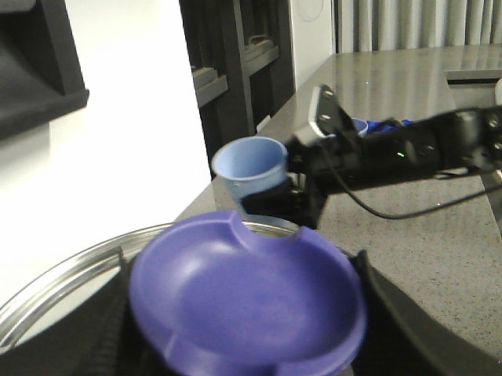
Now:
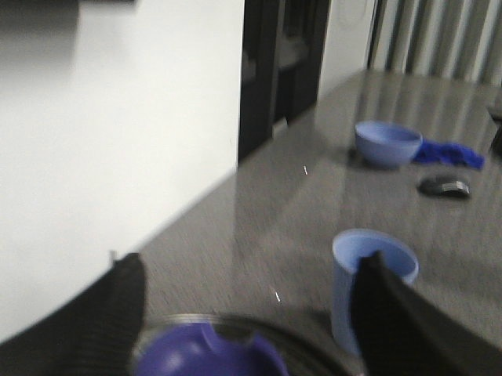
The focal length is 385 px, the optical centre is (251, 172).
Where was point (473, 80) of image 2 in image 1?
[437, 45]
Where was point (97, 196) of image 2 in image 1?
[89, 241]
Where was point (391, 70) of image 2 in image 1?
[359, 50]
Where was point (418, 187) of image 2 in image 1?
hidden
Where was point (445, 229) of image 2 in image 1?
[388, 206]
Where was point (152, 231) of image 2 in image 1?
hidden
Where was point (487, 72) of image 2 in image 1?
[449, 35]
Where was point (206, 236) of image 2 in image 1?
hidden
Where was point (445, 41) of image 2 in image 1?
[404, 14]
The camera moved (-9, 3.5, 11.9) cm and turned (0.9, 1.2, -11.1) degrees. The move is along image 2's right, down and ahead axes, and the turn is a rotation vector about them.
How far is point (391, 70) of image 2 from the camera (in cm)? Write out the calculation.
Match in image 1: (359, 50)
Lens distortion: small
Without the rotation = (359, 50) rotated by (-0.9, -1.2, 11.1) degrees = (371, 79)
Shift in x = 371 - 391 = -20 px
Pixels from centre = 371 - 251 = 120 px
Depth = (focal length × move right - pixels from centre × move ahead) / shift = (385 × (-9) - 120 × 11.9) / (-20) = (-3465 - 1428) / (-20) = -4893 / (-20) = 244.7 cm
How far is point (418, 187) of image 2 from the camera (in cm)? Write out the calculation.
Match in image 1: hidden, so can't triangulate
Depth ≈ 80.8 cm
